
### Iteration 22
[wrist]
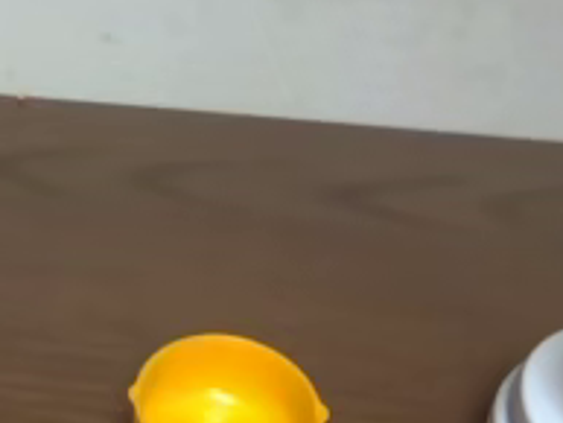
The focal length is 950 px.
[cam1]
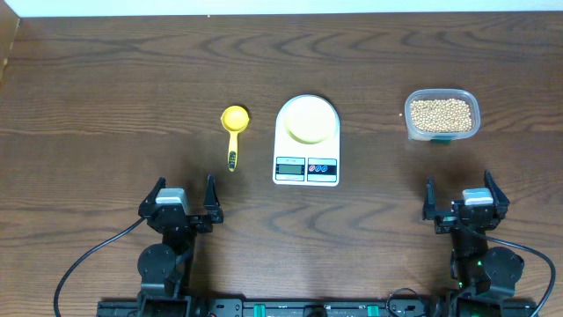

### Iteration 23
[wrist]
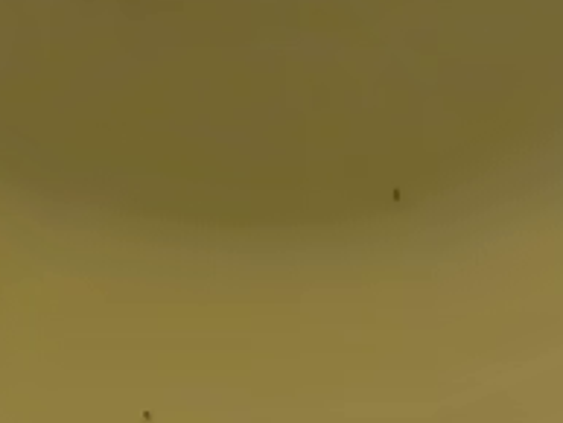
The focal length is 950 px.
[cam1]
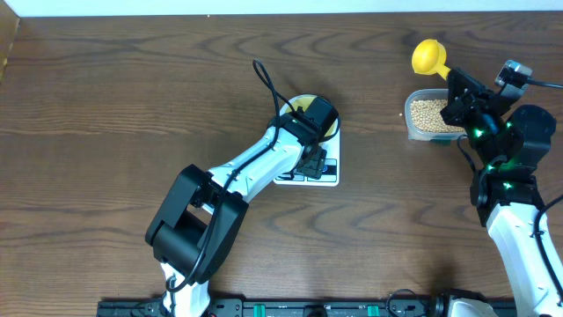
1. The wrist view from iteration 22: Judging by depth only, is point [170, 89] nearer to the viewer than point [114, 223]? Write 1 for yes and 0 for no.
0
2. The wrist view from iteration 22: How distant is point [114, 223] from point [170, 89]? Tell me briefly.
Point [170, 89] and point [114, 223] sit about 15.8 cm from each other.
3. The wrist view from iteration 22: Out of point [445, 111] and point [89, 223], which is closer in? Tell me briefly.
For point [445, 111] versus point [89, 223], closer to the camera is point [89, 223].
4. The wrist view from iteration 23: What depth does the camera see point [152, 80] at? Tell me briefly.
Point [152, 80] appears at a camera distance of 6.2 cm.
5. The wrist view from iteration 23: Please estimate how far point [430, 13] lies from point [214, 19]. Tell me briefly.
Measured in 3D, the distance from point [430, 13] to point [214, 19] is 1.4 cm.
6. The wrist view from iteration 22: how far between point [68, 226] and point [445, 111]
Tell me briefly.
As the crow flies, point [68, 226] to point [445, 111] is 29.1 cm.
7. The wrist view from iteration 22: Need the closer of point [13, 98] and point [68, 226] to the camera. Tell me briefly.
From the camera's viewpoint, the closer of point [13, 98] and point [68, 226] is point [68, 226].
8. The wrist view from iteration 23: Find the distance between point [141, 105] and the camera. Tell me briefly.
The distance from the camera to point [141, 105] is 6.2 cm.
